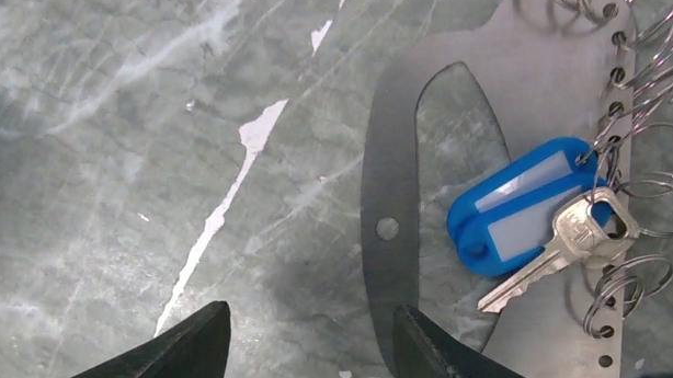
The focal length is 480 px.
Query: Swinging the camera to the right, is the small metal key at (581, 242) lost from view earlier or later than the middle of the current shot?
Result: later
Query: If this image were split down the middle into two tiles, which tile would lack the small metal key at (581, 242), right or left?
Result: left
